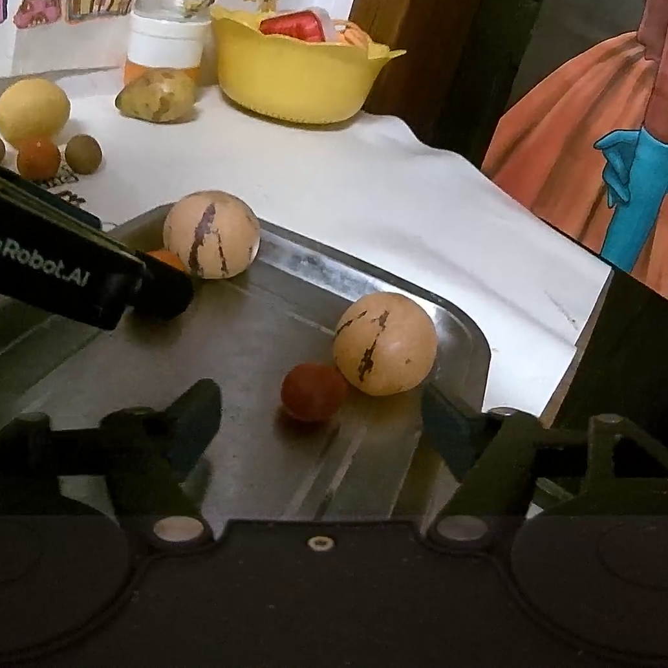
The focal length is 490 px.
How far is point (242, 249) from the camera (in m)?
0.242
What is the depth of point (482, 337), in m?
0.241
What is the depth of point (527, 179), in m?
0.723
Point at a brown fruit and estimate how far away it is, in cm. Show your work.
Pixel: (313, 394)
Edge pixels: (282, 387), (344, 399)
Apparent span = √((344 − 282)² + (399 − 387)²) = 63 px
Actual span ≈ 2.5 cm
Depth = focal length × actual span ÷ apparent span = 490 × 2.5 ÷ 63 = 19.4 cm
